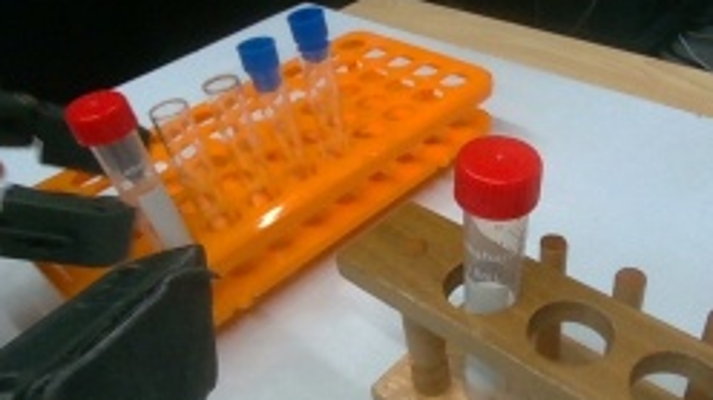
Determine the physical width of the red cap located at column 495, row 182. (in inches)
Answer: 0.8 inches
What's the straight distance from the orange rack located at column 412, row 93 over to the blue cap located at column 257, row 50?
A: 1.0 inches
B: 2.2 inches
C: 4.4 inches
D: 0.5 inches
Answer: C
Report the depth value at the blue cap located at column 257, row 50.
A: 10.1 inches
B: 19.9 inches
C: 5.1 inches
Answer: A
